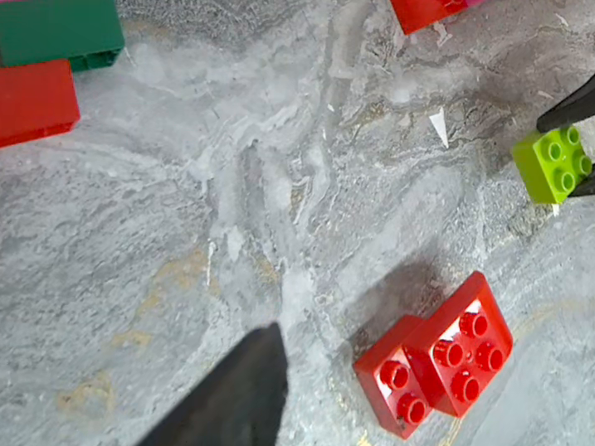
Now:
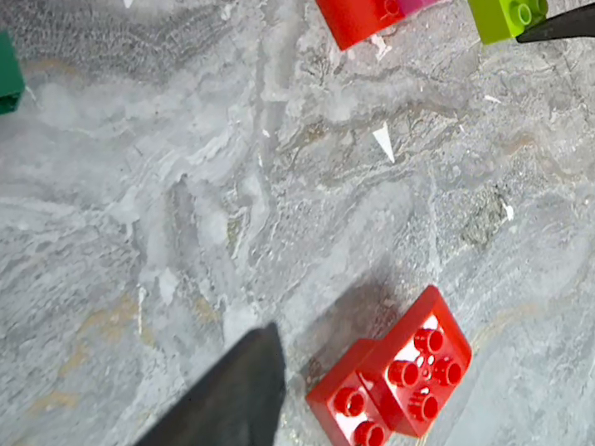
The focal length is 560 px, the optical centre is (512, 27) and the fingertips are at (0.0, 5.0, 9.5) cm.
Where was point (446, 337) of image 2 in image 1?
[489, 323]
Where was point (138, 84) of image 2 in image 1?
[219, 51]
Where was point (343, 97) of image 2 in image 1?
[403, 79]
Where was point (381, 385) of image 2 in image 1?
[425, 362]
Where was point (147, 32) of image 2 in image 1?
[229, 2]
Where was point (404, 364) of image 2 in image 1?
[449, 344]
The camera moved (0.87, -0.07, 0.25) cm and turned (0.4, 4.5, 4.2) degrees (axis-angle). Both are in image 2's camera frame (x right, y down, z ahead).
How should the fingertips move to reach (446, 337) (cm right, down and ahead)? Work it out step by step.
In image 1: (489, 323)
Lens distortion: small
With the camera's turn undone = (489, 323) rotated by (-0.4, -4.5, -4.2) degrees = (467, 332)
Disparity in x = 467 - 446 = 21 px
Pixels from centre = 467 - 512 = -45 px
Depth = (focal length * move right - pixels from centre * move ahead) / disparity = (560 * 0.87 - (-45) * 0.25) / 21 = (487.2 - (-11.25)) / 21 = 498.45 / 21 = 23.7 cm
Right of the camera ~ -2.8 cm
Down from the camera ~ 12.3 cm
From the fingertips = (right, down, depth) - fingertips = (-2.8, 12.3, 23.7) - (0.0, 5.0, 9.5) = (-2.8, 7.3, 14.2) cm
Would closing now pinch that exact spot? no
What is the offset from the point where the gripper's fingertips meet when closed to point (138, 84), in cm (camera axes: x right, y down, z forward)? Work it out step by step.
In image 1: (219, 51)
Lens distortion: small
With the camera's turn undone = (219, 51) rotated by (-0.4, -4.5, -4.2) degrees = (163, 80)
Disparity in x = 163 - 138 = 25 px
Pixels from centre = 163 - 512 = -349 px
Depth = (focal length * move right - pixels from centre * move ahead) / disparity = (560 * 0.87 - (-349) * 0.25) / 25 = (487.2 - (-87.25)) / 25 = 574.45 / 25 = 23.0 cm
Right of the camera ~ -15.3 cm
Down from the camera ~ 2.2 cm
From the fingertips = (right, down, depth) - fingertips = (-15.3, 2.2, 23.0) - (0.0, 5.0, 9.5) = (-15.3, -2.8, 13.5) cm
Would closing now pinch that exact spot? no
